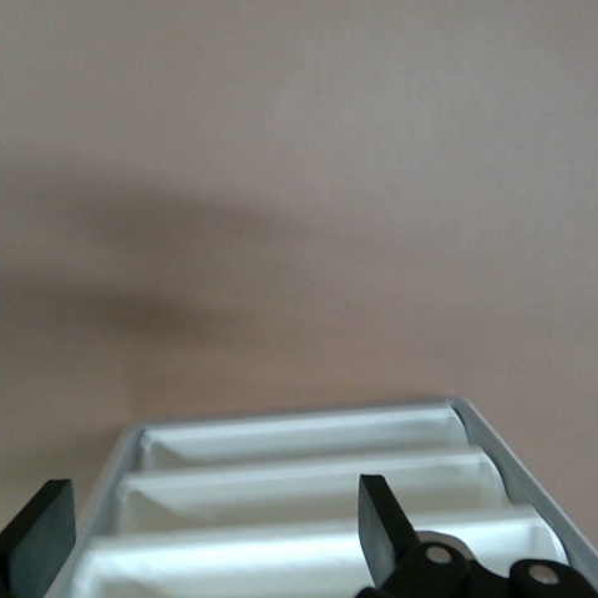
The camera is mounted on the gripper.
How far are the tips of the gripper jaws from the drawer at <322, 563> (millimetres)? A rough figure will do. Say it as you would aloud.
one hundred thirty-three millimetres
